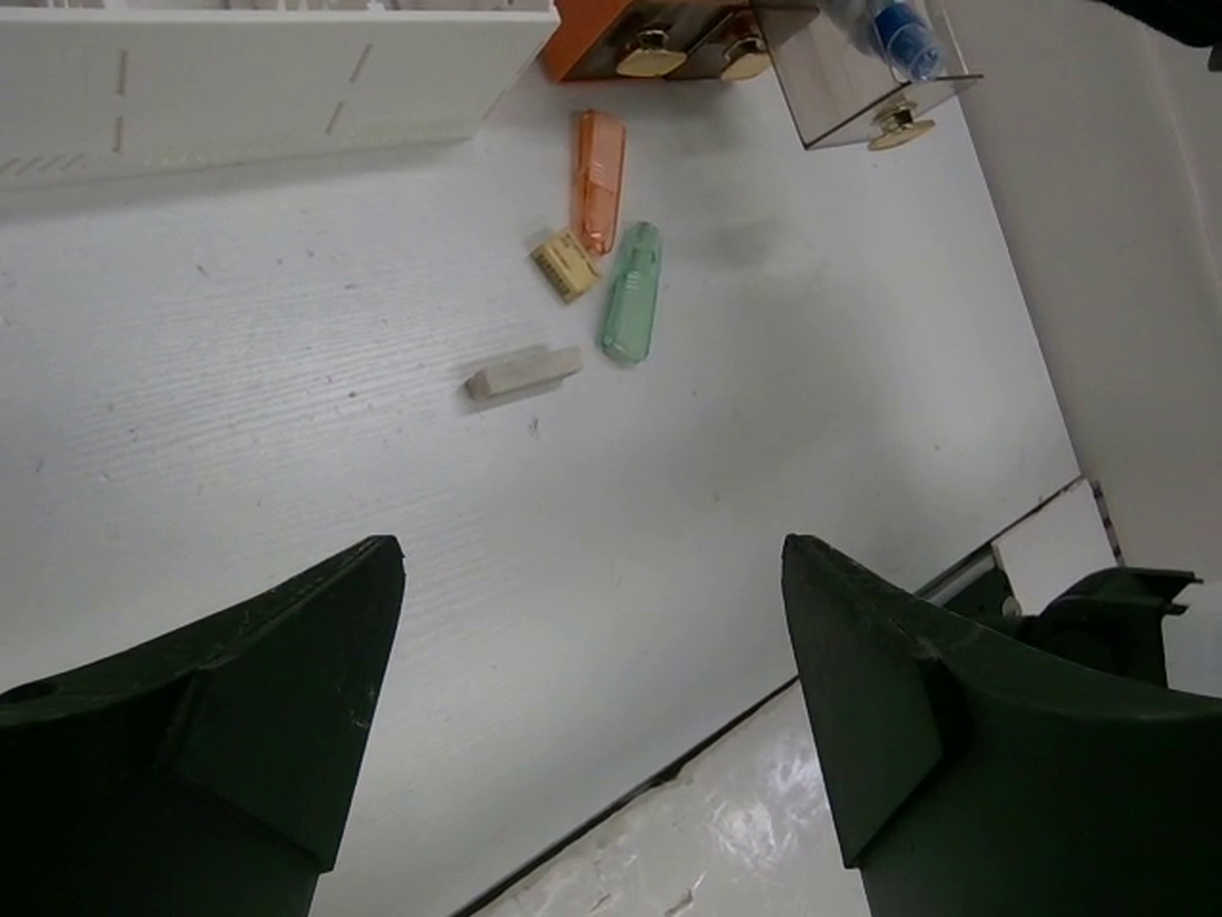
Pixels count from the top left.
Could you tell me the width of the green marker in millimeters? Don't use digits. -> Twenty-six millimetres
